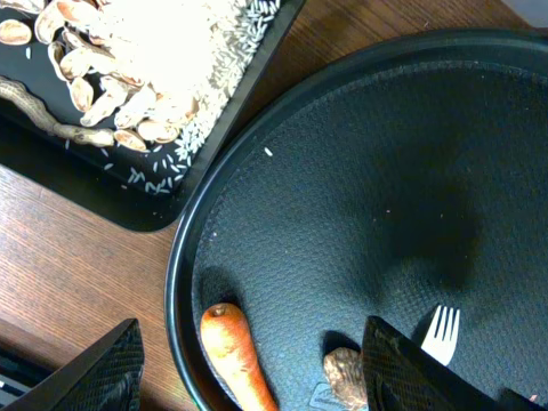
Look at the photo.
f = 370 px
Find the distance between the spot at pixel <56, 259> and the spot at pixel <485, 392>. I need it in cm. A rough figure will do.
35 cm
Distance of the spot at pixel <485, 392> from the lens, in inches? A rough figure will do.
12 in
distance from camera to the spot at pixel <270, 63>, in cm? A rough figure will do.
22 cm
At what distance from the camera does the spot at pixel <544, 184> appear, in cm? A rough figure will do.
25 cm
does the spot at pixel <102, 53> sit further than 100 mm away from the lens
yes
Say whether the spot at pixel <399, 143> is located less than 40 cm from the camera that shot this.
yes
